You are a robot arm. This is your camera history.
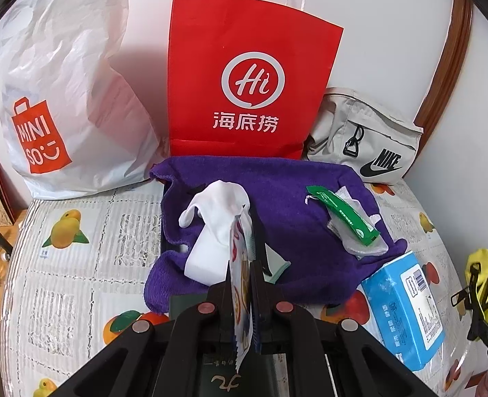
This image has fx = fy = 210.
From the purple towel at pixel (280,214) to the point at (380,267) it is 6.4 in.
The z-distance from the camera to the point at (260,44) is 8.3 in.
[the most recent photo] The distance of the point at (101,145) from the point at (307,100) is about 11.2 in.
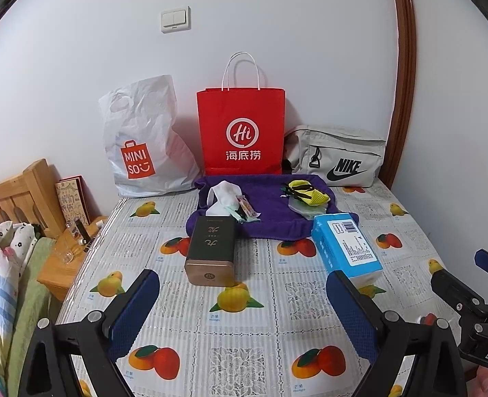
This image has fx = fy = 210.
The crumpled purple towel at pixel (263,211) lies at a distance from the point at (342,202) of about 9.4 in.
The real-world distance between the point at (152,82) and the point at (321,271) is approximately 21.2 in.
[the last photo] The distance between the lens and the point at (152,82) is 15.3 in.
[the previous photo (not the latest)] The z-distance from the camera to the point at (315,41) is 8.3 in.
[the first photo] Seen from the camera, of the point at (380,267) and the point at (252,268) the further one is the point at (380,267).
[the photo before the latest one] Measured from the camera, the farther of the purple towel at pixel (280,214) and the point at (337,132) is the point at (337,132).
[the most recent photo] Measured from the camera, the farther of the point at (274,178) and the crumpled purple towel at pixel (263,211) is the point at (274,178).
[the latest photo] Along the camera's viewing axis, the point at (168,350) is 9.4 in out.
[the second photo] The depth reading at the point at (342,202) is 21.9 in.
